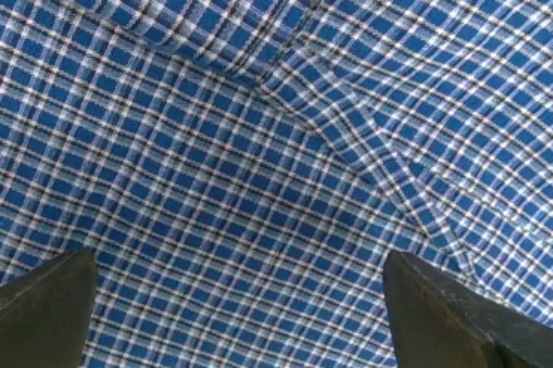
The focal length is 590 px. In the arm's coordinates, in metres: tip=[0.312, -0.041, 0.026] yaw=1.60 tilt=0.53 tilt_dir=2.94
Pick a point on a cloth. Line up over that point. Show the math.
Cloth: pixel (242, 64)
Where the gripper would land: (232, 237)
Gap right in the image ≈ 0.003 m
Gap up in the image ≈ 0.048 m
Image right, in the arm's axes = (cos(yaw), sin(yaw)) = (cos(1.60), sin(1.60)) = (-0.029, 1.000)
Image up, in the arm's axes = (-sin(yaw), cos(yaw)) = (-1.000, -0.029)
Move = gap right × image right + gap up × image up = 0.003 × (-0.029, 1.000) + 0.048 × (-1.000, -0.029) = (-0.048, 0.002) m
New position = tip + move = (0.312, -0.041) + (-0.048, 0.002) = (0.264, -0.039) m
Distance to move = √((-0.048)² + 0.002²) = 0.048 m
Lined up to begin with (within 0.02 m)? 0.048 ≥ 0.02, so no
